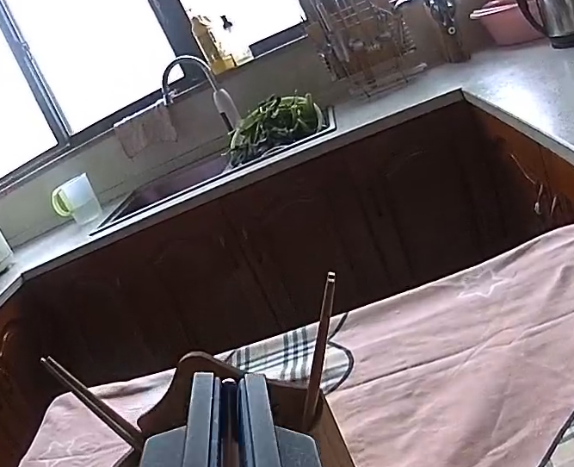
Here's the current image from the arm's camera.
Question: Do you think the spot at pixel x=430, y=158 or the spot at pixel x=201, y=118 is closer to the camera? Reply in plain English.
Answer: The spot at pixel x=430, y=158 sits closer.

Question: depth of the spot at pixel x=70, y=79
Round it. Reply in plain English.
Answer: The camera is 2.1 meters from the spot at pixel x=70, y=79.

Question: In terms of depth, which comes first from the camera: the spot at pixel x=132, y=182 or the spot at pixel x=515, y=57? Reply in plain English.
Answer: That's the spot at pixel x=515, y=57.

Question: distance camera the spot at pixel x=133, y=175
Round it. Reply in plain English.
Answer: That's 2.0 meters.

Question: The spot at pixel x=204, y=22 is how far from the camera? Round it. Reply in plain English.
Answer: It's roughly 1.8 meters from the lens.

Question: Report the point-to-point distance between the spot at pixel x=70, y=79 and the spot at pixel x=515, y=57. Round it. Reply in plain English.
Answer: Around 1.7 meters, point to point.

